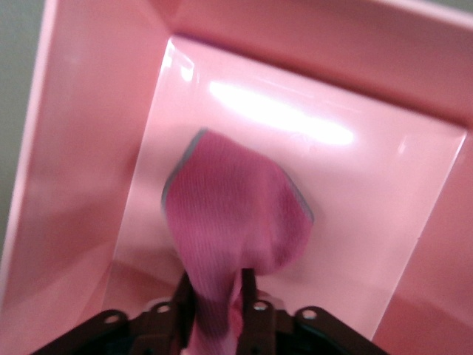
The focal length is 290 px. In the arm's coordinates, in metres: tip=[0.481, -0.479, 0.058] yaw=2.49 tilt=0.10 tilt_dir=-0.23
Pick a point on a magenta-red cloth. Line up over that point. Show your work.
Magenta-red cloth: pixel (236, 214)
Where the gripper would land: (219, 282)
Error right in the image ~ 0.010 m
Error up in the image ~ 0.039 m
Image right, in the arm's axes = (cos(yaw), sin(yaw)) = (cos(2.49), sin(2.49)) = (-0.795, 0.606)
Image up, in the arm's axes = (-sin(yaw), cos(yaw)) = (-0.606, -0.795)
Move = error right * image right + error up * image up = 0.010 * (-0.795, 0.606) + 0.039 * (-0.606, -0.795) = (-0.032, -0.025) m
Goal = tip + move = (0.481, -0.479) + (-0.032, -0.025) = (0.449, -0.504) m
Distance to move = sqrt((-0.032)**2 + (-0.025)**2) = 0.041 m
Lined up to begin with (within 0.02 m)? 0.041 >= 0.02, so no
